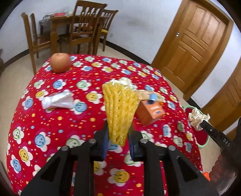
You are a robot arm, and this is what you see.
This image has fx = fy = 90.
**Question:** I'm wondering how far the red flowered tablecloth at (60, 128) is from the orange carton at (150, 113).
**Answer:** They're about 18.8 cm apart.

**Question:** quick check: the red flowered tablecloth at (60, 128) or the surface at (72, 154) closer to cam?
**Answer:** The surface at (72, 154) is closer.

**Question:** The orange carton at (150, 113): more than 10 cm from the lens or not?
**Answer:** Yes.

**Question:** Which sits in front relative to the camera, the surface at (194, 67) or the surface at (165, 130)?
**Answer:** The surface at (165, 130) sits closer.

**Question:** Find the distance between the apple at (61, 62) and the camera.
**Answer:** The depth is 22.5 cm.

